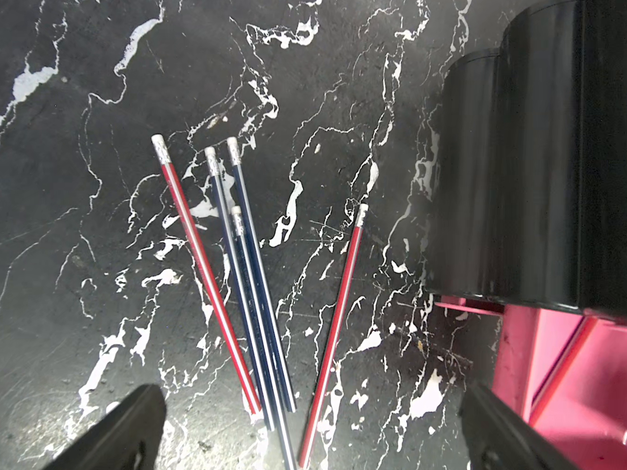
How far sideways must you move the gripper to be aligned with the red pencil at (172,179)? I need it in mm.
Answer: 93mm to the left
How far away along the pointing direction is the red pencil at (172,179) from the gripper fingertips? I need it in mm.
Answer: around 135mm
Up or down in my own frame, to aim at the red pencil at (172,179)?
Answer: up
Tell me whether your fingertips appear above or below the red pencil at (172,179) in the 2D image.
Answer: below
